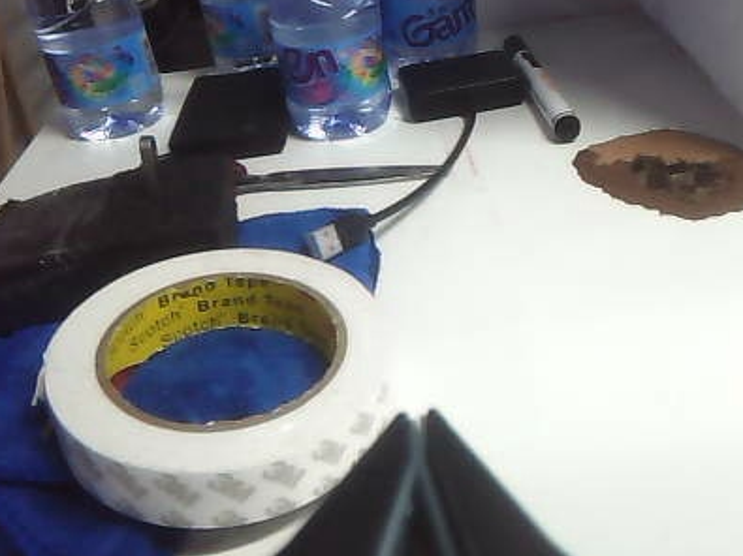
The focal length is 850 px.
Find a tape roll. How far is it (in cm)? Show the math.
Position in the image: (162, 470)
Edge pixels: (51, 412), (381, 365)
Size in pixels = √((381 − 51)² + (412 − 365)²) = 333 px
Real size ≈ 10.9 cm
Depth = focal length × real size / size in pixels = 850 × 10.9 / 333 = 27.8 cm
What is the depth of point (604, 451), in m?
0.300
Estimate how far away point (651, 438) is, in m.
0.302
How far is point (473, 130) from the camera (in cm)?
50.6
